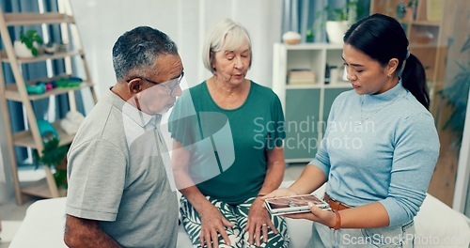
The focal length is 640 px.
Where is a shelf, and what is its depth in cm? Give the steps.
Pixel: (56, 91)
Edges: (5, 95), (92, 85)
Size in pixels = √((92 − 5)² + (95 − 85)²) = 88 px
True size ≈ 51.3 cm
Distance = focal length × true size ÷ size in pixels = 640 × 51.3 ÷ 88 = 373.1 cm
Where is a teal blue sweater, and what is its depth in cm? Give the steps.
Pixel: (380, 152)
Edges: (363, 96), (400, 224)
Size in pixels = √((400 − 363)² + (224 − 96)²) = 133 px
True size ≈ 48.0 cm
Distance = focal length × true size ÷ size in pixels = 640 × 48.0 ÷ 133 = 231.0 cm
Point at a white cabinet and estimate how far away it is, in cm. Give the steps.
Pixel: (306, 94)
Edges: (300, 162), (311, 43)
Size in pixels = √((311 − 300)² + (162 − 43)²) = 120 px
True size ≈ 83.6 cm
Distance = focal length × true size ÷ size in pixels = 640 × 83.6 ÷ 120 = 445.9 cm
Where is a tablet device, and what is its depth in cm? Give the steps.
Pixel: (293, 204)
Edges: (265, 206), (327, 203)
Size in pixels = √((327 − 265)² + (206 − 203)²) = 62 px
True size ≈ 22.4 cm
Distance = focal length × true size ÷ size in pixels = 640 × 22.4 ÷ 62 = 231.2 cm
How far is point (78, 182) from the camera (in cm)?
210.7
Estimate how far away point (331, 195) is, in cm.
248.9
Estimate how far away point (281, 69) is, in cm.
440.3
